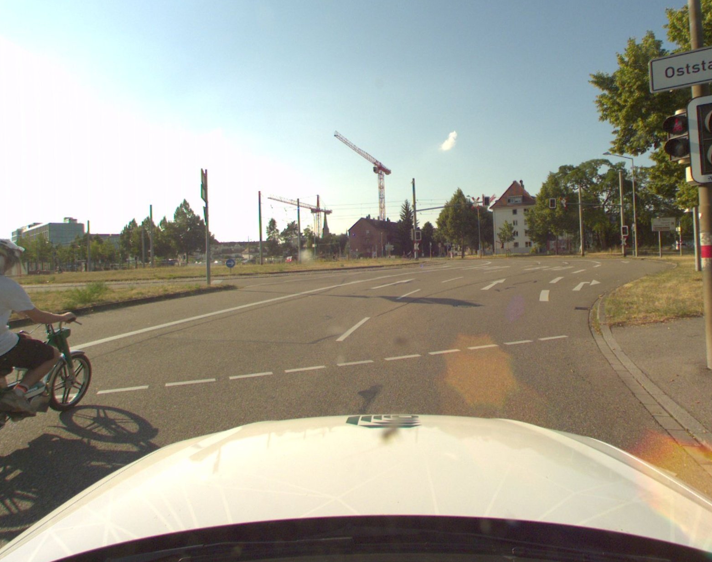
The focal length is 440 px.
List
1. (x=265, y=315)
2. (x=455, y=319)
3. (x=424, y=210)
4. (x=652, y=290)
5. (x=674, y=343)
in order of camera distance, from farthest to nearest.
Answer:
(x=424, y=210) > (x=652, y=290) > (x=265, y=315) > (x=455, y=319) > (x=674, y=343)

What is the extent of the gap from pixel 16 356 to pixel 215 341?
424 centimetres

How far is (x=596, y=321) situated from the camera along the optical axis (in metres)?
8.29

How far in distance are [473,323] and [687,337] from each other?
3.52 metres

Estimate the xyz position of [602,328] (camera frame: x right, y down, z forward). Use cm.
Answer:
(445, 83, 788)

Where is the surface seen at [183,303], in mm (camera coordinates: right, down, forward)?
(-5334, 666, 14028)

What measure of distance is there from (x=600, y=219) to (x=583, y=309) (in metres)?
57.2

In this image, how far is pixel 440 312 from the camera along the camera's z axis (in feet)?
34.8

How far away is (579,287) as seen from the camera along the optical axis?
50.3 feet

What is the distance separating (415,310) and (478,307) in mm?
1693

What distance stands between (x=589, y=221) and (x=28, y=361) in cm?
6493

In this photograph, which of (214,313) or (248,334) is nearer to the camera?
(248,334)

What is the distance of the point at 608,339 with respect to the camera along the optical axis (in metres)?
7.04

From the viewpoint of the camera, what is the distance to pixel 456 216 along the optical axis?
73887 millimetres

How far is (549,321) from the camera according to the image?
8.74m

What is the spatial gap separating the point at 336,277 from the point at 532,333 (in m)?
17.6

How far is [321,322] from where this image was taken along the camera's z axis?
9583mm

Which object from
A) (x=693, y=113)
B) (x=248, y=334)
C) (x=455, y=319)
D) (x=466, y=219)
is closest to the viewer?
(x=693, y=113)

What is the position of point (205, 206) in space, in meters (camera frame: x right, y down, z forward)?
(-6.44, -3.15, 19.06)

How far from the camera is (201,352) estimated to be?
7075 millimetres

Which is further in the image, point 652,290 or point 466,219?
point 466,219

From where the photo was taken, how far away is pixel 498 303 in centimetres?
1187

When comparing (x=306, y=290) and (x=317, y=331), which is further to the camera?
(x=306, y=290)
